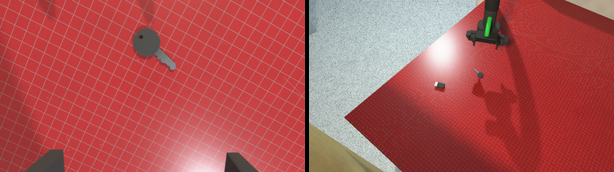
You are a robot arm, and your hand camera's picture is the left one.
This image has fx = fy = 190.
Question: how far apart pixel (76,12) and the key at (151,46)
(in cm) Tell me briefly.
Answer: The distance of pixel (76,12) from the key at (151,46) is about 7.4 cm.

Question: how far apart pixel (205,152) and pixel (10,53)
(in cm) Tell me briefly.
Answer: The distance of pixel (205,152) from pixel (10,53) is about 21.4 cm.

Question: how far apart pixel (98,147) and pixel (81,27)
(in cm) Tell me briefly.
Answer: The distance of pixel (98,147) from pixel (81,27) is about 11.9 cm.

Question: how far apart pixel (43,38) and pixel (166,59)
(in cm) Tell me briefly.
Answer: The distance of pixel (43,38) from pixel (166,59) is about 11.5 cm.

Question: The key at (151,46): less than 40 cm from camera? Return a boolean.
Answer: true

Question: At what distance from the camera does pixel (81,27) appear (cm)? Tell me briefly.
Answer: Pixel (81,27) lies at roughly 17.2 cm from the camera.

